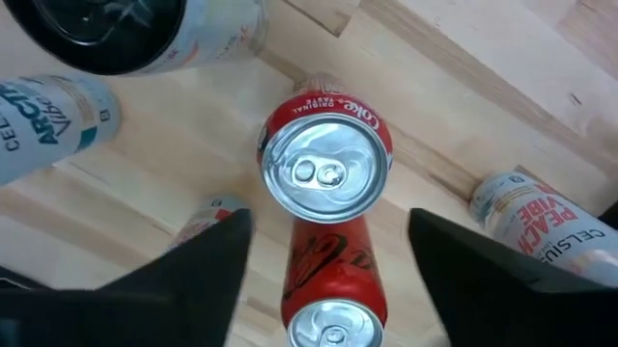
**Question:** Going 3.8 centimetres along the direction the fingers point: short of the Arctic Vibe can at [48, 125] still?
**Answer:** yep

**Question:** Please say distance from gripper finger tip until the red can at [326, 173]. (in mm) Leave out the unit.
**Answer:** 31

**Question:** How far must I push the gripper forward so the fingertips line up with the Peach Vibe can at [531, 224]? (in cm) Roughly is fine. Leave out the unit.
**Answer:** 8

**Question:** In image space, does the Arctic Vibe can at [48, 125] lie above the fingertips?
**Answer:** yep

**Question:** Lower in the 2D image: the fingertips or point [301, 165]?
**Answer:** the fingertips

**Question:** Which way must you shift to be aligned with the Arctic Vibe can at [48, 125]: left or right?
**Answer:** left

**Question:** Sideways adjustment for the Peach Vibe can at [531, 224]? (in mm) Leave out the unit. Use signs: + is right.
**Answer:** 136

